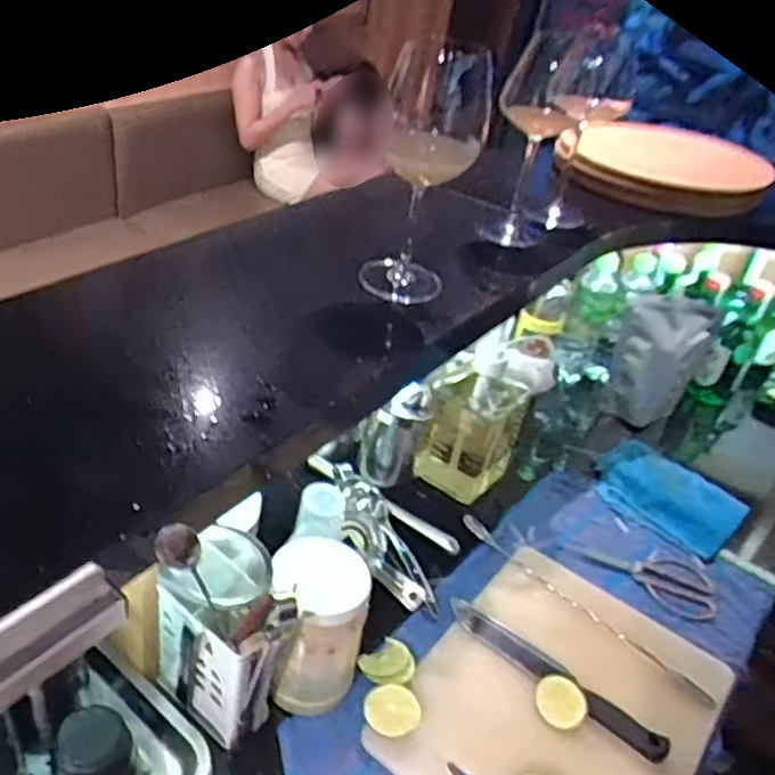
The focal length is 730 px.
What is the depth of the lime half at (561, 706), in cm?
72.0
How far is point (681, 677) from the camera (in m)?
0.83
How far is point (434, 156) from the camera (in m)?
0.65
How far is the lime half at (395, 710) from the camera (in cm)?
69.3
